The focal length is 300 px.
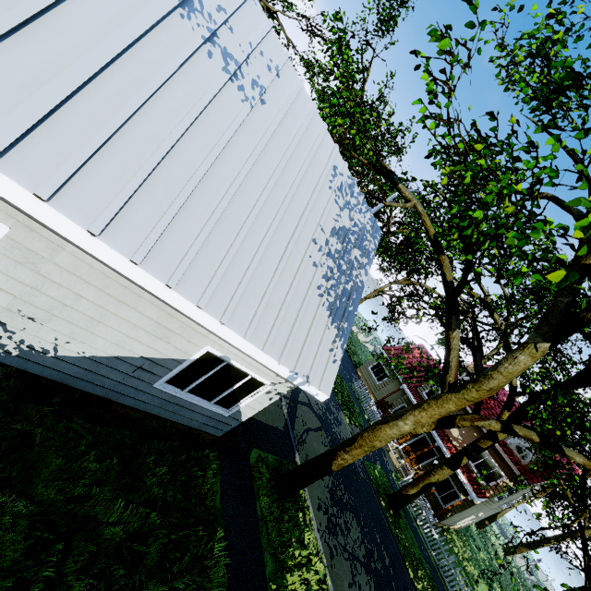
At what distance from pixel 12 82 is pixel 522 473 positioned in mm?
25495

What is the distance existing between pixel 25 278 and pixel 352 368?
26.3 meters

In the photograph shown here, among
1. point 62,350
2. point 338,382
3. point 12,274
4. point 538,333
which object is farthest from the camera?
point 338,382

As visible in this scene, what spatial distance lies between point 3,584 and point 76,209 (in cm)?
410

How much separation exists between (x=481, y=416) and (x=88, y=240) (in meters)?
8.67

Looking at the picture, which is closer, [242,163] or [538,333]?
[242,163]

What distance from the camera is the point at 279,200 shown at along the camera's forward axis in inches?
208

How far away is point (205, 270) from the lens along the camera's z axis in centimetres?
416

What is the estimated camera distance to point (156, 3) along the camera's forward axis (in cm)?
359

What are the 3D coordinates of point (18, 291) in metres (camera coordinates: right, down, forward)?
(-3.55, -0.05, 3.78)

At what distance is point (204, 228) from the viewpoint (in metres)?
4.09

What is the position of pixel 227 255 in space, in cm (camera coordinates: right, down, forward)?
(-101, -60, 438)

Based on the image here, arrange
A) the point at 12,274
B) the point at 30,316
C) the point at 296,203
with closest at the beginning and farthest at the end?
1. the point at 12,274
2. the point at 30,316
3. the point at 296,203

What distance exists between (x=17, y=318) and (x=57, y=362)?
97cm

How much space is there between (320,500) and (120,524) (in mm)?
7527

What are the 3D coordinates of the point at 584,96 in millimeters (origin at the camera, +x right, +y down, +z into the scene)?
(7812, -5387, 8000)

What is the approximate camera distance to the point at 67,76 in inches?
115

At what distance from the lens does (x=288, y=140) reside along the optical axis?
5.45 metres

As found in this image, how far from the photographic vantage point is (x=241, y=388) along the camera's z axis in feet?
20.8

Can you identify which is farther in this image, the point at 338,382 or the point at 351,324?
the point at 338,382

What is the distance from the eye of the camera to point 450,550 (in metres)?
18.8

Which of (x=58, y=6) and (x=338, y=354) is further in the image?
(x=338, y=354)

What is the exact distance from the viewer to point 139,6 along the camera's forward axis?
137 inches
